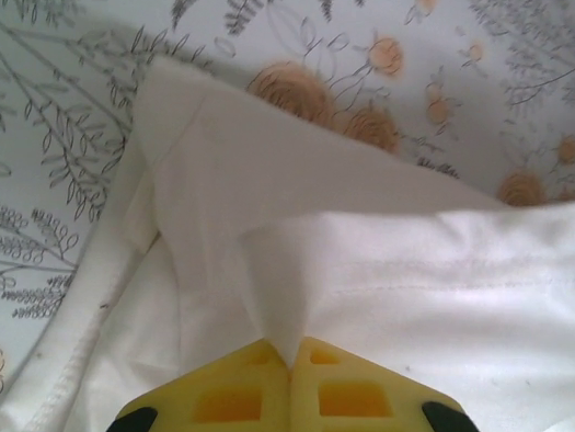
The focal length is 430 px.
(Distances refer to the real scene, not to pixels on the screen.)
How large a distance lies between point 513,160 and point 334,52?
4.77 inches

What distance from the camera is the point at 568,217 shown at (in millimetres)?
113

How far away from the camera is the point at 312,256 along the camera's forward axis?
95mm

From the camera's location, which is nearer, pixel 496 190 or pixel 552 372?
pixel 552 372

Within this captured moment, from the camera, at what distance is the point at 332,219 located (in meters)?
0.098

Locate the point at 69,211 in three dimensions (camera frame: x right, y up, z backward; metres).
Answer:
(-0.073, 0.002, -0.142)

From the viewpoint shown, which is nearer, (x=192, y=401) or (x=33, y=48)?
(x=192, y=401)

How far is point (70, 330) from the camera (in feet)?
0.469

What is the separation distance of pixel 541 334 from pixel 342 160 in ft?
0.267

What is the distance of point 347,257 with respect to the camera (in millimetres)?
99

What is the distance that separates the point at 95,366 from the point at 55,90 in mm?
94

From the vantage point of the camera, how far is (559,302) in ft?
0.392

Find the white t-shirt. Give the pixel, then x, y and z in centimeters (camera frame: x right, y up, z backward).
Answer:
(420, 277), at (3.2, -1.5, -10.5)

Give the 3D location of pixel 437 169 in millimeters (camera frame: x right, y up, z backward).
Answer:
(73, 23, -209)

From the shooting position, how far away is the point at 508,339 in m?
0.119

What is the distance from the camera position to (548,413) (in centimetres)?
13.3

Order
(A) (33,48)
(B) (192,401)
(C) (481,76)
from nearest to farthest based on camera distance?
(B) (192,401) → (A) (33,48) → (C) (481,76)
